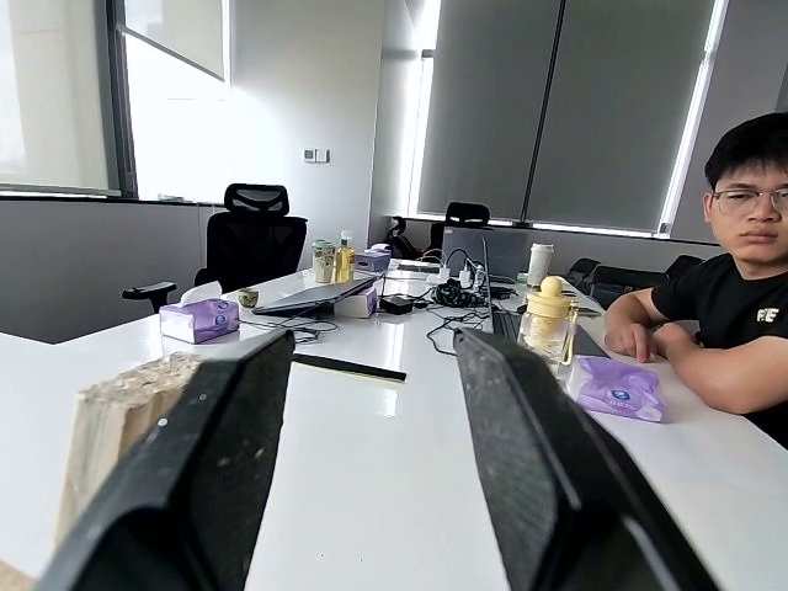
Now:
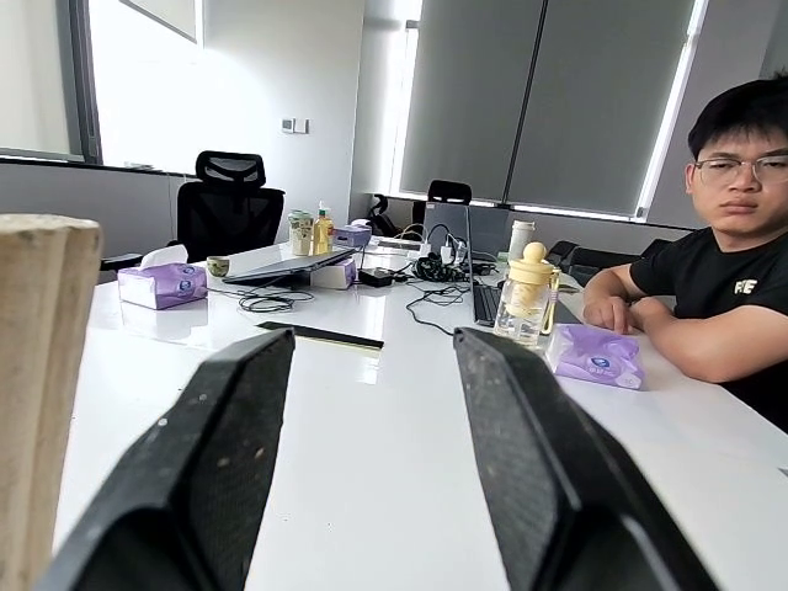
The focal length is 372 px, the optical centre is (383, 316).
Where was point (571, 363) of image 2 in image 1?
[592, 396]
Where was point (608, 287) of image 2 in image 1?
[630, 313]
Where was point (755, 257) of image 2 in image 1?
[776, 286]
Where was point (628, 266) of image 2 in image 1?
[650, 291]
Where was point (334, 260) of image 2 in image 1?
[356, 290]
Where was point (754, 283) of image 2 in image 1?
[775, 312]
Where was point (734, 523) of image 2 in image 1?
[750, 562]
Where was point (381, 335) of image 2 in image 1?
[401, 365]
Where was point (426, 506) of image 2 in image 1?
[450, 544]
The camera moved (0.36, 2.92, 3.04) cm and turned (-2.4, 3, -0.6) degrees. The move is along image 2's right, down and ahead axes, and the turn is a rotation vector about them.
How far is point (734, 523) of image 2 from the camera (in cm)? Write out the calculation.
Same point in image 1: (750, 562)
Lens distortion: too large to triangulate
Depth ≈ 31.7 cm
